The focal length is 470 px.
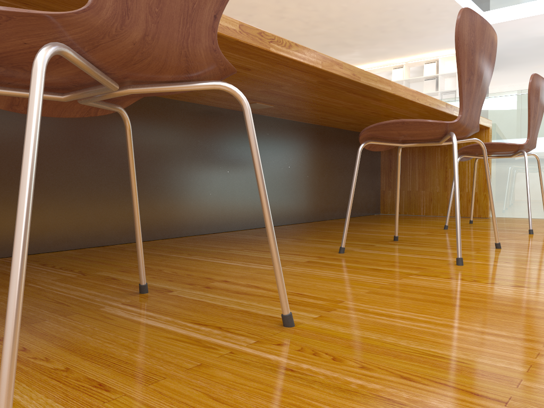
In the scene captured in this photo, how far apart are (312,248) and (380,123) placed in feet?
1.55

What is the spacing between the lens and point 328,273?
3.73ft

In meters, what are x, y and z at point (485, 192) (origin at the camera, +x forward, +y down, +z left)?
(2.93, -0.07, -1.33)

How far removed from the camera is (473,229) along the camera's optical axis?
2.21 meters

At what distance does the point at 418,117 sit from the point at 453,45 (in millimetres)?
7198

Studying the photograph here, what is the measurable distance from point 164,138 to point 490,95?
718 centimetres

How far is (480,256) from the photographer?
140cm

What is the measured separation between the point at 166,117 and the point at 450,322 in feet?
4.67

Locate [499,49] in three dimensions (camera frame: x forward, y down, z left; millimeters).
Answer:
(8926, -2924, -4313)

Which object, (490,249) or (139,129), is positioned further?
(139,129)

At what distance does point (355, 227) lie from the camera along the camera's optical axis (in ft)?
7.78

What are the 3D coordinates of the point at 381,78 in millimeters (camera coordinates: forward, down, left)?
(1721, -457, -401)

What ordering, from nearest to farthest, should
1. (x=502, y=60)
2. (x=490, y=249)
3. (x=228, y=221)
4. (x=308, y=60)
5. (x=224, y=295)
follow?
1. (x=224, y=295)
2. (x=308, y=60)
3. (x=490, y=249)
4. (x=228, y=221)
5. (x=502, y=60)

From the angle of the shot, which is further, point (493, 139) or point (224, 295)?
point (493, 139)

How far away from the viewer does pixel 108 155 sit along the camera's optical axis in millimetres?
1666

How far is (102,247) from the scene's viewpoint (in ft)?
5.38

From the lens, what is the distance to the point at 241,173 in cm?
222

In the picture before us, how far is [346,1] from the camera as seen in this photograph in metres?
6.93

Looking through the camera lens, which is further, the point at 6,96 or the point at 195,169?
the point at 195,169

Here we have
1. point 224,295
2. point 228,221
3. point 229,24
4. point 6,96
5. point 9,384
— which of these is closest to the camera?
point 9,384

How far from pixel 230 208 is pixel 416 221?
3.77ft

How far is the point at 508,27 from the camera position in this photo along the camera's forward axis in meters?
7.65

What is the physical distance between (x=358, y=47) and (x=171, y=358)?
8941 mm
